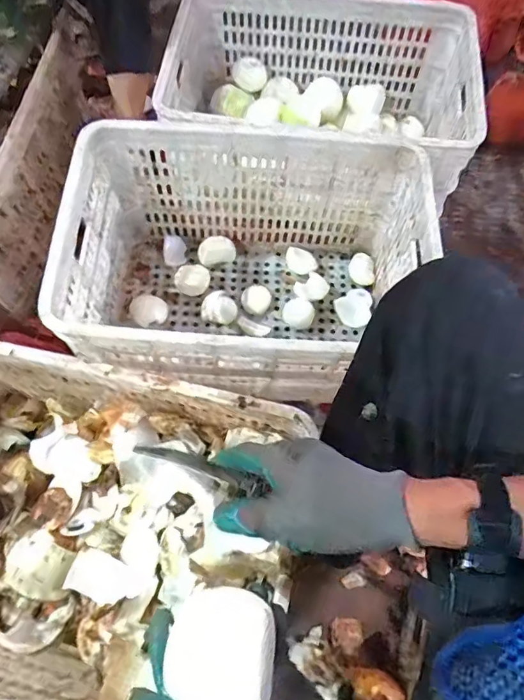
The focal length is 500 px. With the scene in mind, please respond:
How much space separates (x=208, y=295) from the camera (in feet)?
3.09

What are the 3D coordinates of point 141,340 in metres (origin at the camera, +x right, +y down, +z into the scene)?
(-0.148, -0.012, 0.610)

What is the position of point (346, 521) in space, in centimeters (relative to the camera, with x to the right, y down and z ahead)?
(6.5, 13.1, 37.8)

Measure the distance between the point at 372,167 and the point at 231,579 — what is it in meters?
0.68

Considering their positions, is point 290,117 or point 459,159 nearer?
point 459,159

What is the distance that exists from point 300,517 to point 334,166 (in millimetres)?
636

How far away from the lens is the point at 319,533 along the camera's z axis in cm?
38.0

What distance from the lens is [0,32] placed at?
0.86 metres

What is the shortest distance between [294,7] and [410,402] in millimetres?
932

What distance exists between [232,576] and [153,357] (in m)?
0.34

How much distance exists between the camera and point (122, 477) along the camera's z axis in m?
0.67

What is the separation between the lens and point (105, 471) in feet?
2.20

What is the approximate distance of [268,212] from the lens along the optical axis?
0.94 meters

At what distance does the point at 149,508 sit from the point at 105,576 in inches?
3.70

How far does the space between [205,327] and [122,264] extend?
0.680 feet

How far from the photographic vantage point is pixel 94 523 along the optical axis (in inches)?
26.39

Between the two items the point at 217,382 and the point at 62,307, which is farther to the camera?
the point at 217,382

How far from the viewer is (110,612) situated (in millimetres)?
593

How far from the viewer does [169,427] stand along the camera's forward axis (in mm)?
642

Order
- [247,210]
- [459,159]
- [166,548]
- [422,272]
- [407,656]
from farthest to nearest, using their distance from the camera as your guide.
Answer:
[247,210]
[459,159]
[407,656]
[166,548]
[422,272]

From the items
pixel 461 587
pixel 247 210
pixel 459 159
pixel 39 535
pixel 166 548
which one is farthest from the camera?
pixel 247 210

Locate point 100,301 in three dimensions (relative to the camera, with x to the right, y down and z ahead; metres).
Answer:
(-0.267, -0.079, 0.816)
